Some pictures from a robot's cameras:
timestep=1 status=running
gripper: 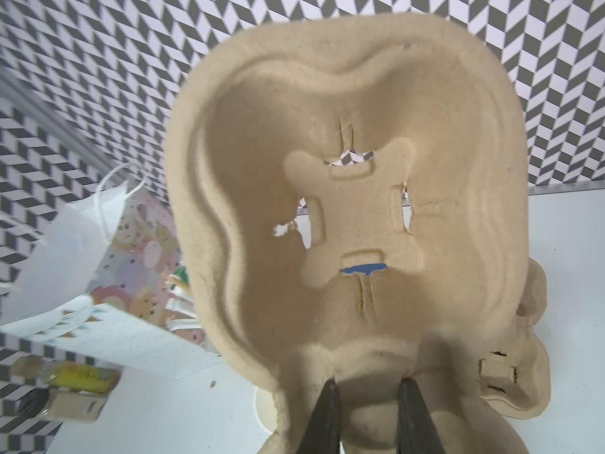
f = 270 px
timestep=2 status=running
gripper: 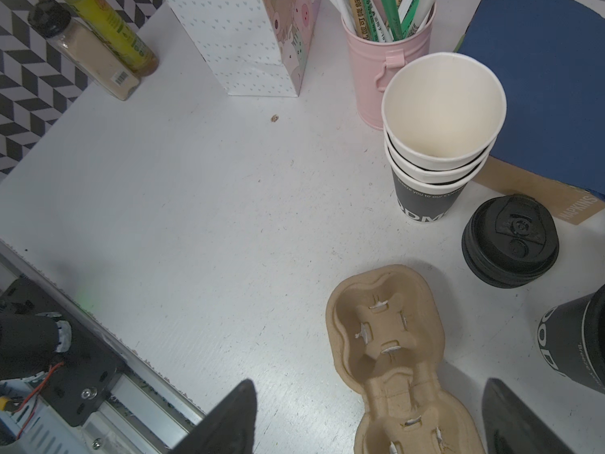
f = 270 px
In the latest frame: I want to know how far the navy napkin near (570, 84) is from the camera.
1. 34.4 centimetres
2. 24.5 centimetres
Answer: 2.
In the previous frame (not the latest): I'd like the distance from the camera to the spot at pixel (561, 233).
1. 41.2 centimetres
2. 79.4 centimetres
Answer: 1.
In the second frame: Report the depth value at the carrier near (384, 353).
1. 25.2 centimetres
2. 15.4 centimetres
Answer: 1.
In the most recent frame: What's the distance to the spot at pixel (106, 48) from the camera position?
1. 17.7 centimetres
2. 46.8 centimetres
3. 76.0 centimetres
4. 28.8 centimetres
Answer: 2.
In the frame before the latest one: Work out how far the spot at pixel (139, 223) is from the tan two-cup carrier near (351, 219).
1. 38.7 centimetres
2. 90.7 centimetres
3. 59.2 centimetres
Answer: 1.
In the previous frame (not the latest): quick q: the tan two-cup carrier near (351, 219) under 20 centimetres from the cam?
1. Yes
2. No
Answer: 1.
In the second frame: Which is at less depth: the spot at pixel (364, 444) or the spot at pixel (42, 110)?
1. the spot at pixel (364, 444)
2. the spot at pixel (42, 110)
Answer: 1.
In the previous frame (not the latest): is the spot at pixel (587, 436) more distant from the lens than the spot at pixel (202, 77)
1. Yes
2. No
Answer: 1.
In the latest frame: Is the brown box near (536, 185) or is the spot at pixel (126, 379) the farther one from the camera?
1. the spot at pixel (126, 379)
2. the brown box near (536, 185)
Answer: 1.
